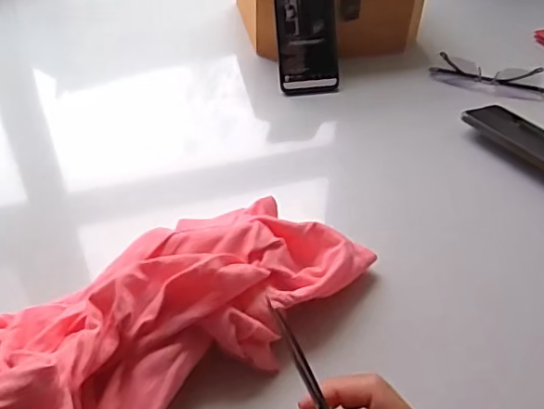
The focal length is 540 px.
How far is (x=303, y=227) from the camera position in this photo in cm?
45.6

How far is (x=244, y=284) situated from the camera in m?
0.40

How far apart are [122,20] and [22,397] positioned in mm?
1556

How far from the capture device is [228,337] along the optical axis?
1.259ft

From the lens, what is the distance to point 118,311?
368mm

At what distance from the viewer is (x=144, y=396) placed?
36.5cm

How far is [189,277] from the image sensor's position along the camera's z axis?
1.244 feet

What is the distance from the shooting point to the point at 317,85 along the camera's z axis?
0.67 metres

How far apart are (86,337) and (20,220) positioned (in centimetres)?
110.1

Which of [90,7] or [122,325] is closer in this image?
[122,325]

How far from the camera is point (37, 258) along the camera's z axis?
134.1 cm

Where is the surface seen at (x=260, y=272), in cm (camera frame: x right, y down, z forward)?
(-1.0, 4.9, 40.9)

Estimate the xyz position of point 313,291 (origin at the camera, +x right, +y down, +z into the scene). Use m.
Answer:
(0.030, 0.063, 0.418)

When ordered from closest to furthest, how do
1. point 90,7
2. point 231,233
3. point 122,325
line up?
point 122,325 < point 231,233 < point 90,7

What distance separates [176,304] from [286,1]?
1.376 ft

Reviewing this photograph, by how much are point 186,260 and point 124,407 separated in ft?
0.33

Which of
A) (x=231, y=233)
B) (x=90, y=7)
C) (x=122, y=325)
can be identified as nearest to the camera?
(x=122, y=325)

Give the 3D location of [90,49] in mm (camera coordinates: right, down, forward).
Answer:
(-594, -503, 1676)

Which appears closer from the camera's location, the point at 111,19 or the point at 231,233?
the point at 231,233

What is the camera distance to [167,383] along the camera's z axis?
370mm

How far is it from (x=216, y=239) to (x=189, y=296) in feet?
0.17

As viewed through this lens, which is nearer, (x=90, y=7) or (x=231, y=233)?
(x=231, y=233)

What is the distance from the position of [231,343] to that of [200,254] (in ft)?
0.21
